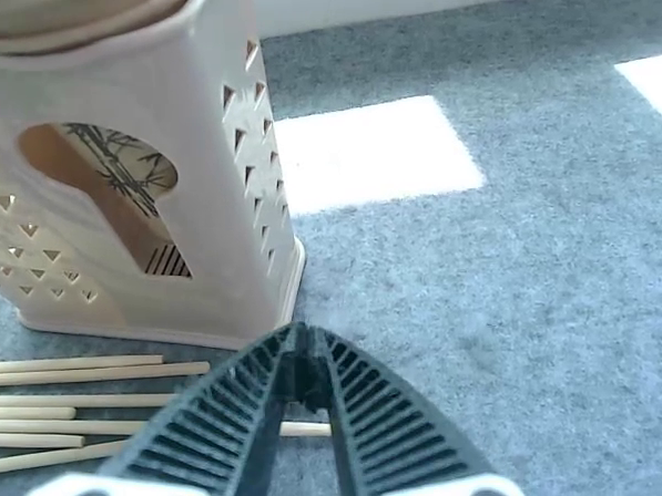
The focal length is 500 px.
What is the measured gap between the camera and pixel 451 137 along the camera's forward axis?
12.82 inches

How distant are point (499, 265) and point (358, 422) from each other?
0.192 m

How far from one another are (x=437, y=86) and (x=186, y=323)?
24.6cm

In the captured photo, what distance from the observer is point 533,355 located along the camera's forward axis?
0.748ft

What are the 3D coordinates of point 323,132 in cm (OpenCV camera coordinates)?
(-0.5, -7.9, 33.8)

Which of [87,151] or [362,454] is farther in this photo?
[87,151]

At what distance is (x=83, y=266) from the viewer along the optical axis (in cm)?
20.3

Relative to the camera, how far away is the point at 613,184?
29.0cm

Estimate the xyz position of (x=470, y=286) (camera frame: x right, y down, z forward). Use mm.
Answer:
(71, 19, 253)

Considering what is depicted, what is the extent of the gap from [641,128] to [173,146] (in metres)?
0.306

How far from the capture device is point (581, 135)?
0.318 metres

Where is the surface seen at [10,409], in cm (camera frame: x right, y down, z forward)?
(-14.2, 7.2, 22.5)

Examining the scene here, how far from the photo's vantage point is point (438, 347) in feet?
0.768

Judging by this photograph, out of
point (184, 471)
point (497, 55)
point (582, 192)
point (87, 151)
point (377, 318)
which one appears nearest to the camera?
point (184, 471)

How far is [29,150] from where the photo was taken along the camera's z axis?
0.151 m

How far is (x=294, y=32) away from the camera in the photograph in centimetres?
42.4

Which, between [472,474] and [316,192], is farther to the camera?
[316,192]

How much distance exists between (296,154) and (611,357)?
212 millimetres

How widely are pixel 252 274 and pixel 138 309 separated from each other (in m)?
0.064

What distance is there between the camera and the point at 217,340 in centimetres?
23.8

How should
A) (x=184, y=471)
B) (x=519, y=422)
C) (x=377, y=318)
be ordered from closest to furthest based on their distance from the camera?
(x=184, y=471), (x=519, y=422), (x=377, y=318)

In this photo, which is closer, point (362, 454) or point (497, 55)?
point (362, 454)

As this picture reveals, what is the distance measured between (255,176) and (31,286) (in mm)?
122
